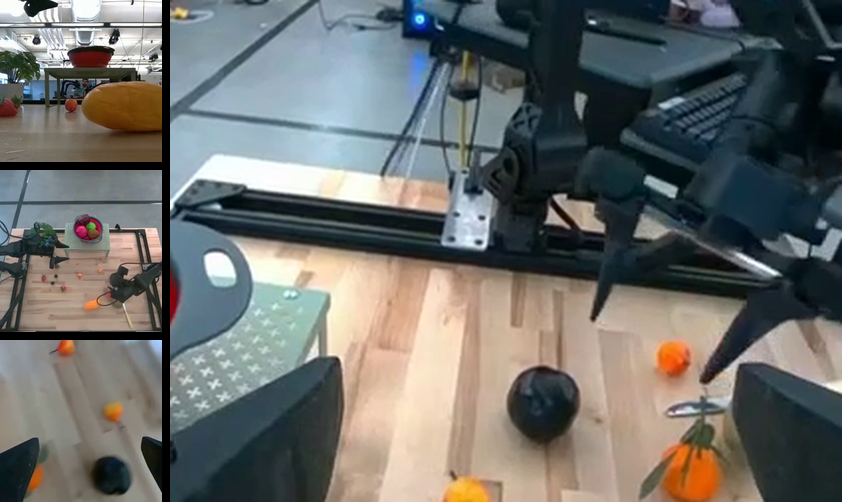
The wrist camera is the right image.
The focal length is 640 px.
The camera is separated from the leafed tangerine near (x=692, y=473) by 18.6 inches.
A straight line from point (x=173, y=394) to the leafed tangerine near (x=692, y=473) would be 14.0 inches long.
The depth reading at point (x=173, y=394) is 12.8 inches.
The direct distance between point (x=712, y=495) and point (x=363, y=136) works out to 105.8 inches.
